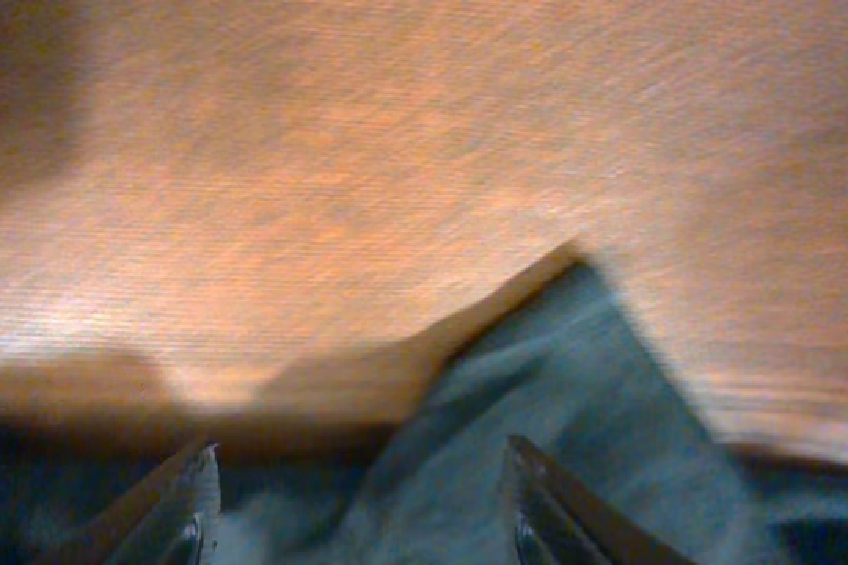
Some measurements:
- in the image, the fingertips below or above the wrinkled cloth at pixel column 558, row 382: Below
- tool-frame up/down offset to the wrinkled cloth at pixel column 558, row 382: 33 mm down
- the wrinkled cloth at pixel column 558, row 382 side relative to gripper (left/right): Right
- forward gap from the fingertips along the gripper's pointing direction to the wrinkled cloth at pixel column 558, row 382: 69 mm
